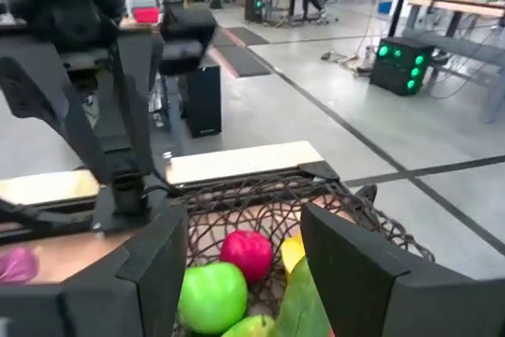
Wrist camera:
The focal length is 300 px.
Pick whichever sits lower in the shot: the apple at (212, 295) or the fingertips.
the apple at (212, 295)
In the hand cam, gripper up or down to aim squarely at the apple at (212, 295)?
down
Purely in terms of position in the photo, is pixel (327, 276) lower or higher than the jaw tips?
lower
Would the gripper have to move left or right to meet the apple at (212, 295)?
left
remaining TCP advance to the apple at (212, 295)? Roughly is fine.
15 cm
